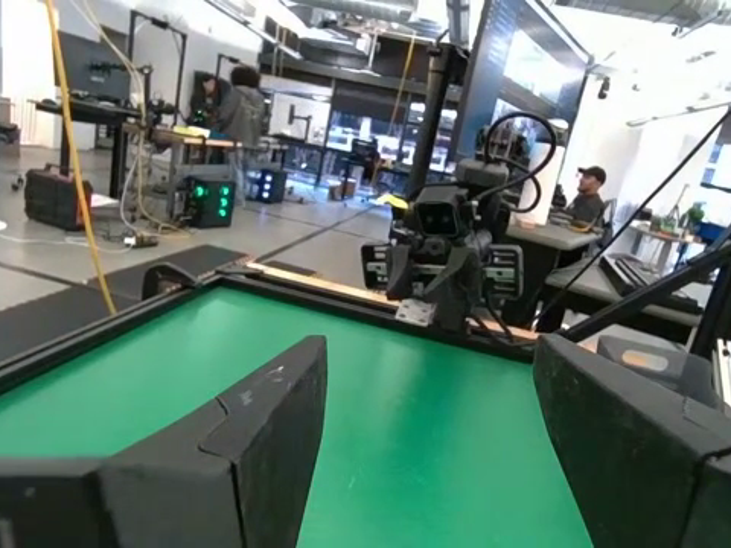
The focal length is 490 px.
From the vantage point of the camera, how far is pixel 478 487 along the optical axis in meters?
0.412

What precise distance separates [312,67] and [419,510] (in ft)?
19.387

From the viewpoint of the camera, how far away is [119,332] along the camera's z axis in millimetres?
560

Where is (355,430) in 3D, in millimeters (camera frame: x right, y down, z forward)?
(-9, 147, 465)

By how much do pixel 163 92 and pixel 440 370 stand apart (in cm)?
545.3

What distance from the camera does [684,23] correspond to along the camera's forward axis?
14.379 feet

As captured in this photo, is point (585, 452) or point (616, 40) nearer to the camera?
point (585, 452)

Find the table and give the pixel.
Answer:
[416,411]

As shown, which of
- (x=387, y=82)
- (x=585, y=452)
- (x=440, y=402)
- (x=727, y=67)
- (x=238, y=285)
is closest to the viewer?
(x=585, y=452)

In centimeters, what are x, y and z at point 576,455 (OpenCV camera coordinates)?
(3.8, 3.2, 8.6)

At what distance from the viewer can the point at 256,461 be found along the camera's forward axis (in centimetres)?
6.5

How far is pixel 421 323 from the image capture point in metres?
0.742

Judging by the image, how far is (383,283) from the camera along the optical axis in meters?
0.598

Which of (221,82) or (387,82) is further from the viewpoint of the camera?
(387,82)

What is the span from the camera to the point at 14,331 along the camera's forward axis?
2.303m

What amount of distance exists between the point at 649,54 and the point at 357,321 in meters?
5.256

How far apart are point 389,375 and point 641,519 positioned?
20.92 inches

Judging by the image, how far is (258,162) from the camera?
5.791 m
